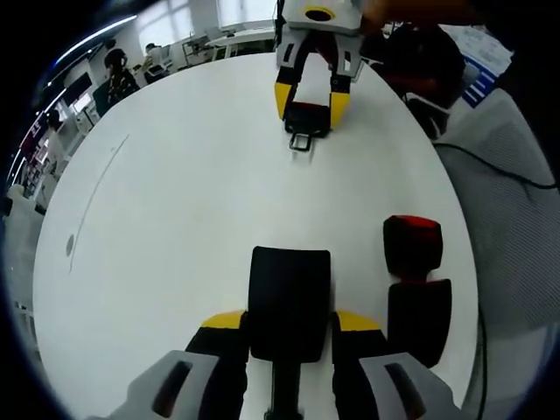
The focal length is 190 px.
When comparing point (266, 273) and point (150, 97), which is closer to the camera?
point (266, 273)

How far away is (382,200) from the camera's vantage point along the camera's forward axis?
162mm

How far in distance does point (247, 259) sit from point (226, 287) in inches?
1.12

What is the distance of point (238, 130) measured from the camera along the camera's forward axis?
0.686 ft

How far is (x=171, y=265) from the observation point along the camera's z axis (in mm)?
140

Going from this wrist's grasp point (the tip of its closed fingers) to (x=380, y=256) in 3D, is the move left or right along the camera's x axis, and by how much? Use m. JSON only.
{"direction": "right", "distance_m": 0.074}

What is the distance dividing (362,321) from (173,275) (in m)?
0.15

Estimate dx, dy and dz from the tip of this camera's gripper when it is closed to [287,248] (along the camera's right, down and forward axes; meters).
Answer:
(-0.003, -0.037, 0.030)

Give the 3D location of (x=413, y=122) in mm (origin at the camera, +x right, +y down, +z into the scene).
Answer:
(218, -171, 231)

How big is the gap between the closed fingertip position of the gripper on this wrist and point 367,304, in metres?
0.06

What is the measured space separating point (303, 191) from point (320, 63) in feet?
1.37

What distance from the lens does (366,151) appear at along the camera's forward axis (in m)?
0.19

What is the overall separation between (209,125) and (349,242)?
0.23 metres

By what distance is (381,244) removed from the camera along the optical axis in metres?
0.14

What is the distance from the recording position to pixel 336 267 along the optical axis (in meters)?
0.14

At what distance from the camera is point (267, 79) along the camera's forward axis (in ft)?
0.94

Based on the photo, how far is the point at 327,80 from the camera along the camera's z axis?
0.28 metres

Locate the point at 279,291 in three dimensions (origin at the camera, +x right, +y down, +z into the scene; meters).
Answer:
(-0.004, 0.040, 0.101)

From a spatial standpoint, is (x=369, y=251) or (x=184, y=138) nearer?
(x=369, y=251)

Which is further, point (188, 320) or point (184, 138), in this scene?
point (184, 138)

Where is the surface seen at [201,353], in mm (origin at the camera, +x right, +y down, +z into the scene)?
(-35, 54, 57)

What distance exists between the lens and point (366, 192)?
0.547ft

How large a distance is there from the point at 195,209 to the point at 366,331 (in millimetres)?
168

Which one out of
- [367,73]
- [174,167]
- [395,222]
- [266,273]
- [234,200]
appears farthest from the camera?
[367,73]

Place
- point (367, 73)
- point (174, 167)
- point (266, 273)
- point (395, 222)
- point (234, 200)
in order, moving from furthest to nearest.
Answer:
point (367, 73) > point (174, 167) > point (234, 200) > point (395, 222) > point (266, 273)

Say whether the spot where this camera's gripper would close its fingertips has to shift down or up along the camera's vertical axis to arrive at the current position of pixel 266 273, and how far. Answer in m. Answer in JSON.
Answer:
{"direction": "up", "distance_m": 0.028}

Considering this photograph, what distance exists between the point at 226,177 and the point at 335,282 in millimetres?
141
